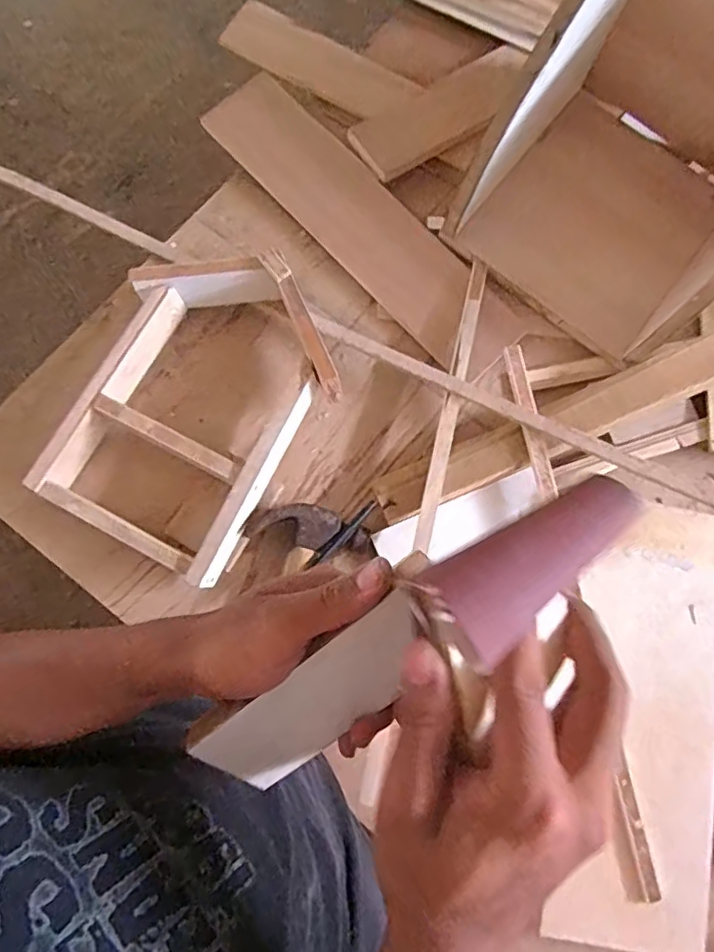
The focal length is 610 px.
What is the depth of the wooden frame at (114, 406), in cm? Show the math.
Endpoints: (280, 255), (113, 539)
Real size ≈ 36.2 cm
Size in the image = √((280 − 113)² + (539 − 255)²) = 329 px
Distance = focal length × real size / size in the image = 610 × 36.2 / 329 = 67.1 cm
